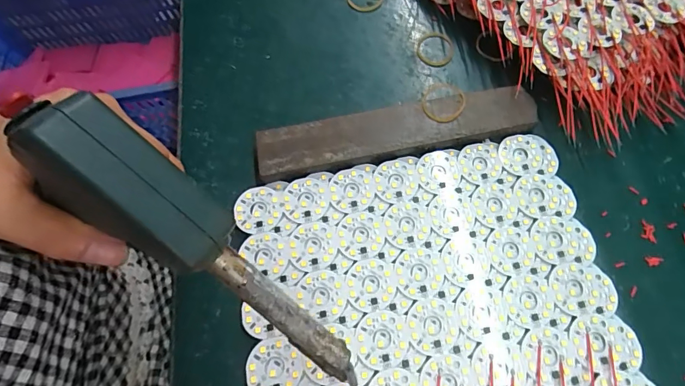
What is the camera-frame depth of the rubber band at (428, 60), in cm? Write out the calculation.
Edges: (415, 49), (454, 49)
True size parallel to the image plane ~ 3.2 cm
Size in the image = 454 - 415 = 39 px
Focal length ~ 410 px
Distance from the camera = focal length * true size / size in the image = 410 * 3.2 / 39 = 33.6 cm
